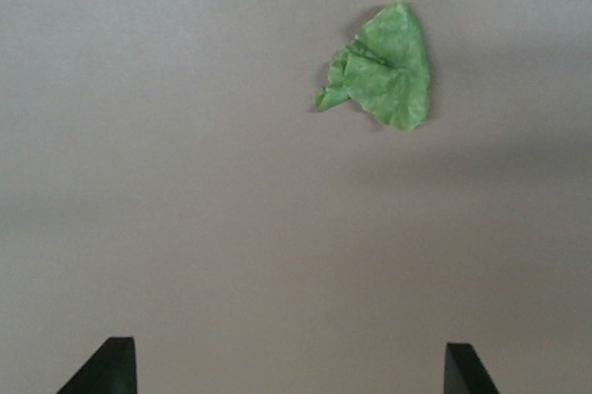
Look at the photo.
how far forward along the gripper's axis is the pale green lettuce at pixel x=381, y=69 relative to the finger tips
Measure in mm. Number only.
319
If I want the fingers aimed exactly at the pale green lettuce at pixel x=381, y=69, how do I shift them without going forward? Measure in mm.
right by 61 and up by 124
